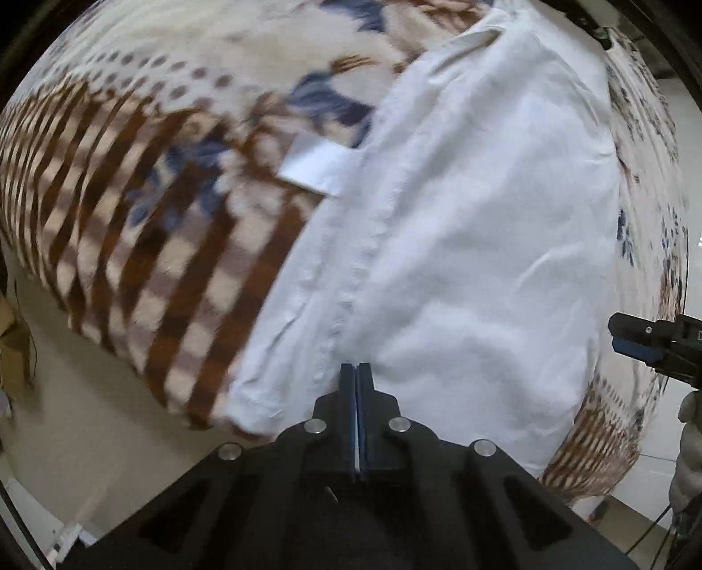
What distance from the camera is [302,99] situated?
6.35 inches

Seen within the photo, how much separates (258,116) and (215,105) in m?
0.04

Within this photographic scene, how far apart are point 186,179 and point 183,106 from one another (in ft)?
0.22

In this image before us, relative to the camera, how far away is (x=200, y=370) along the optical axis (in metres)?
0.16

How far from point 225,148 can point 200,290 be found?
0.319 ft

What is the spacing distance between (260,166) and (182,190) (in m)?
0.06

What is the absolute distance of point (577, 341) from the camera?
178 mm

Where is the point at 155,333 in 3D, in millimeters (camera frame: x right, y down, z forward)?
(-138, 33, 156)

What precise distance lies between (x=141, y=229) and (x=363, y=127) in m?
0.17

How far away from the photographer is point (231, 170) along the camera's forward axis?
0.16 m

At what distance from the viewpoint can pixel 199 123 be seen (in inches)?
5.93

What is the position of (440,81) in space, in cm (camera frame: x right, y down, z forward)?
(6.7, -15.5, 15.7)

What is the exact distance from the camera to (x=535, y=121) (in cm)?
16.5

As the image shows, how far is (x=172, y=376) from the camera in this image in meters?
0.16

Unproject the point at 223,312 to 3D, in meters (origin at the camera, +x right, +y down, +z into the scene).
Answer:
(-0.082, 0.017, 0.162)

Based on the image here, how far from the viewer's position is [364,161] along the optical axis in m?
0.17

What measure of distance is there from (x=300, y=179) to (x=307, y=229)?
3.4cm

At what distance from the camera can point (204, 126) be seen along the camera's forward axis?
152 mm
